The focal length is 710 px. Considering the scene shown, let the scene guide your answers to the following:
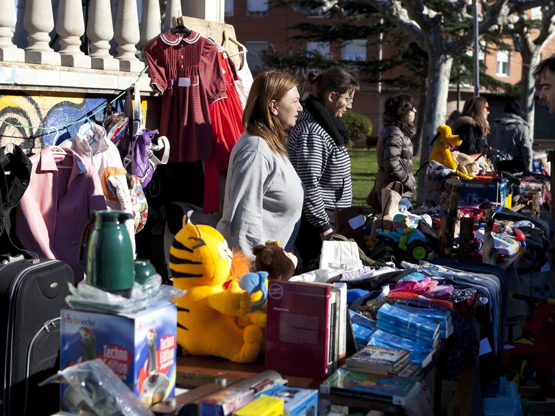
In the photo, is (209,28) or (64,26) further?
(209,28)

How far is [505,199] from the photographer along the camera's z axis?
19.5 ft

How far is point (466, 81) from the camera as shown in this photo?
29.3 m

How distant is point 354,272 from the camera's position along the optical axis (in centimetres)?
318

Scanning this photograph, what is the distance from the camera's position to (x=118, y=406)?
1.82 m

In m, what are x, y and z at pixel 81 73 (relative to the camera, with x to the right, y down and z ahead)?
(-1.21, -0.83, 4.40)

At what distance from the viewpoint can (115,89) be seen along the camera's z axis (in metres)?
4.66

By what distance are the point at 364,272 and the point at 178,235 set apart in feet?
3.75

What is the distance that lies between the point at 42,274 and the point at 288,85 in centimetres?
153

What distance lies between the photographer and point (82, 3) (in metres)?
5.91

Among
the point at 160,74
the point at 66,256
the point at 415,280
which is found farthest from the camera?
the point at 160,74

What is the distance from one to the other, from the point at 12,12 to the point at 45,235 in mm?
1329

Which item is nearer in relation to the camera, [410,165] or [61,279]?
[61,279]

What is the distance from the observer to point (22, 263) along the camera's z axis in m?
3.55

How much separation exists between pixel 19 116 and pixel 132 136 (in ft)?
2.47

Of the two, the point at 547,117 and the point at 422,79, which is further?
the point at 547,117

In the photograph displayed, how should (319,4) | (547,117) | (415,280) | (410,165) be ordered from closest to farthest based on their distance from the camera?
(415,280)
(410,165)
(319,4)
(547,117)

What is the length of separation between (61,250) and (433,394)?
7.17 feet

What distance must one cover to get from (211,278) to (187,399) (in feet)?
1.62

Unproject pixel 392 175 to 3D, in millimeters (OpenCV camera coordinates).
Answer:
(992, -280, 6061)

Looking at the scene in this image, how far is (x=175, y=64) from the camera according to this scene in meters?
4.94

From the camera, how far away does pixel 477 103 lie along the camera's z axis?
7.77m

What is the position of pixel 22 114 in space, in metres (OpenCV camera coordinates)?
(-1.45, -0.53, 4.04)
